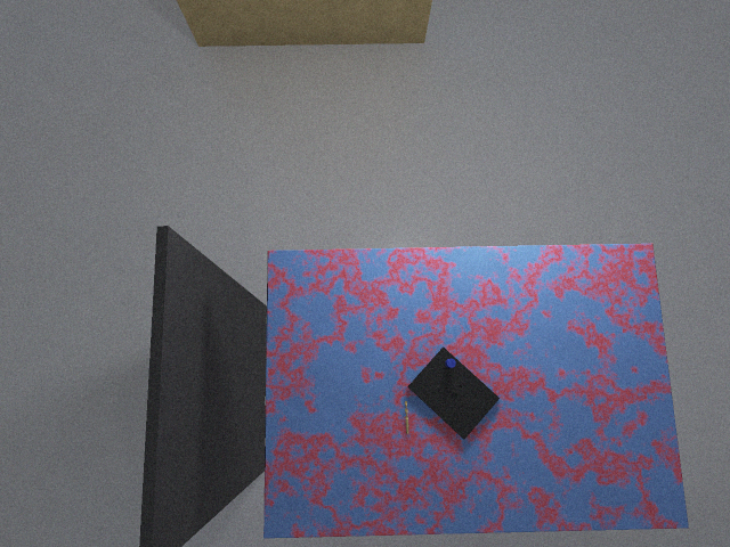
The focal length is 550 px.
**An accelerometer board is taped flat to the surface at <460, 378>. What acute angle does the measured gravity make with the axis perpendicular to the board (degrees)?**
approximately 0 deg

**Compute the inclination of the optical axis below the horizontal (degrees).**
approximately 79 deg

